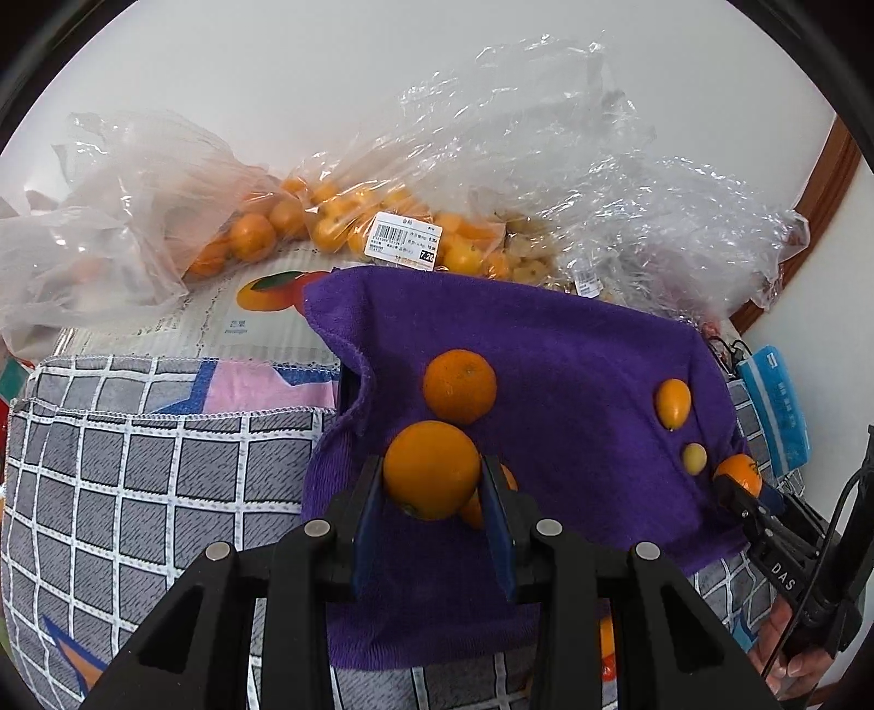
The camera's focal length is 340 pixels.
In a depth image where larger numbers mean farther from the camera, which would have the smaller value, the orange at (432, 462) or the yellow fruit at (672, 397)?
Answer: the orange
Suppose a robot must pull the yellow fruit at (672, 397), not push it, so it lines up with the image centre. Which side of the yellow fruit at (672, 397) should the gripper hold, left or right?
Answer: left
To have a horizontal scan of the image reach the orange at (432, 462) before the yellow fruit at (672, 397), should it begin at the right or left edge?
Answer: left
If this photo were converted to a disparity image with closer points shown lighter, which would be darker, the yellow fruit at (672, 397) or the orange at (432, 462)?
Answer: the yellow fruit
